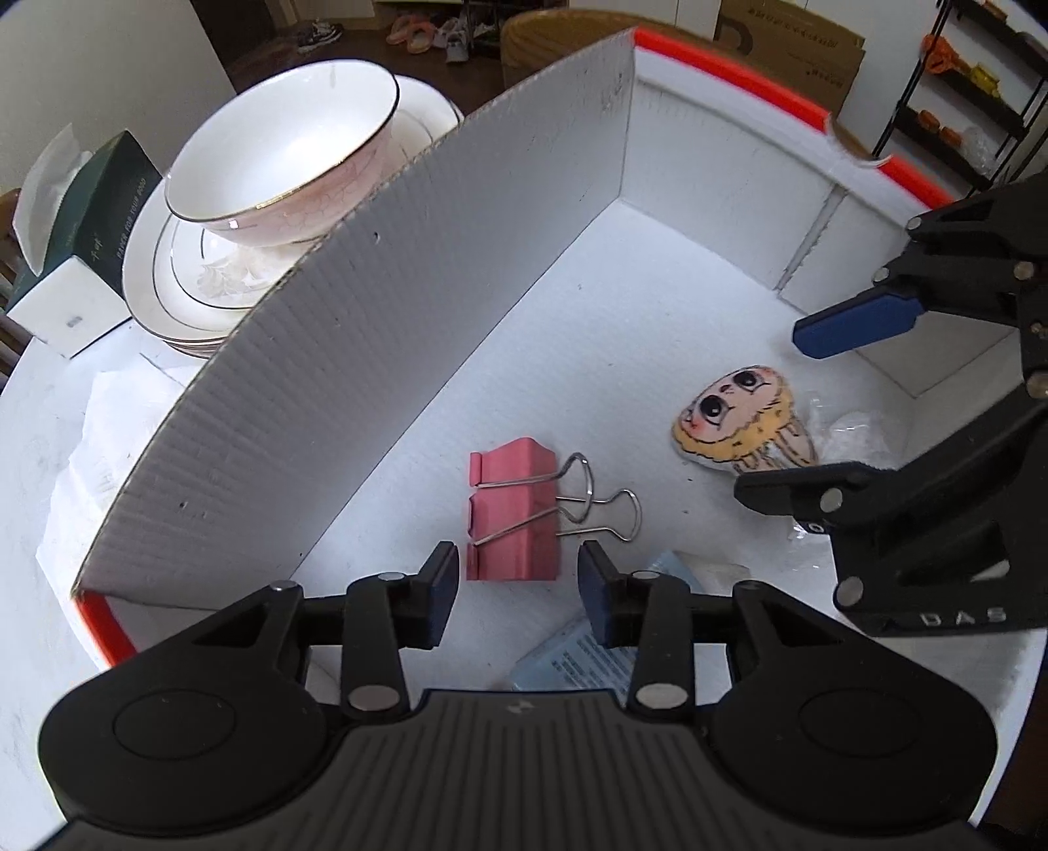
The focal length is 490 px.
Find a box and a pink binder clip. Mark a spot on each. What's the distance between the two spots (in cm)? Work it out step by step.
Box: pixel (631, 228), depth ≈ 23.7 cm
Pink binder clip: pixel (515, 509), depth ≈ 17.4 cm
Difference in the image plane ≈ 14.8 cm
Depth difference = 23.7 - 17.4 = 6.3 cm
Distance = sqrt(difference in the image plane^2 + depth difference^2) = sqrt(14.8^2 + 6.3^2) = 16.1 cm
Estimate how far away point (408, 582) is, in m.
0.107
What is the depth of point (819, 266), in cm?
18.7
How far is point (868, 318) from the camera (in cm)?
13.0
